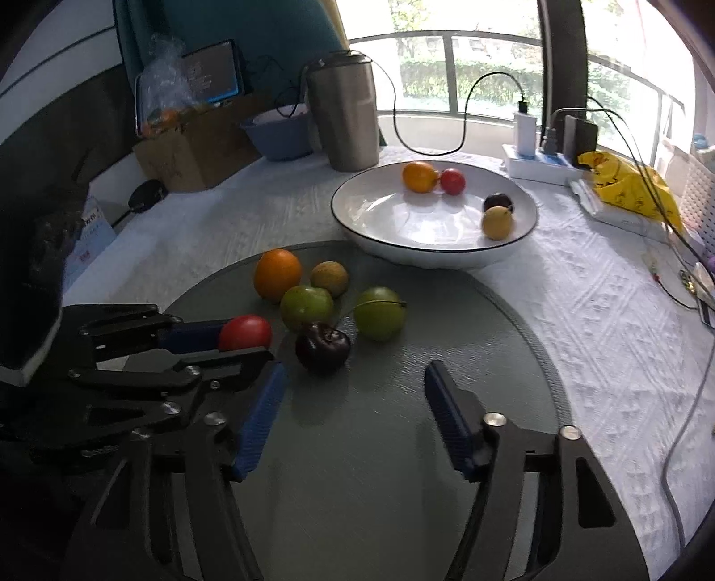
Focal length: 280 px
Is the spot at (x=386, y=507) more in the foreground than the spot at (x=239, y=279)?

Yep

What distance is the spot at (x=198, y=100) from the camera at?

0.333m

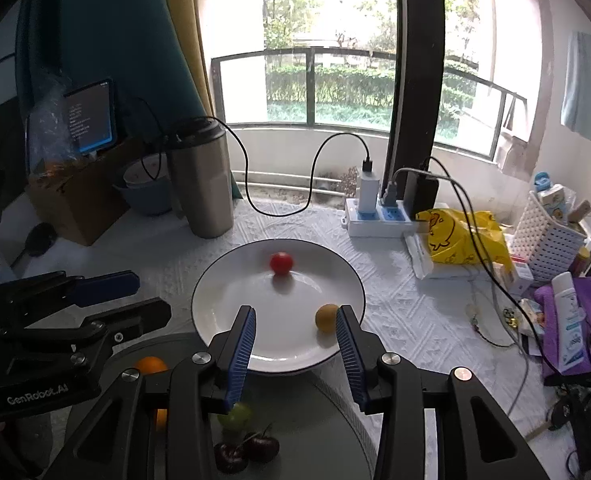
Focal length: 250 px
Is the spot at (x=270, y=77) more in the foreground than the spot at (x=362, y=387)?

Nope

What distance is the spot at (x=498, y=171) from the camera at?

1.401m

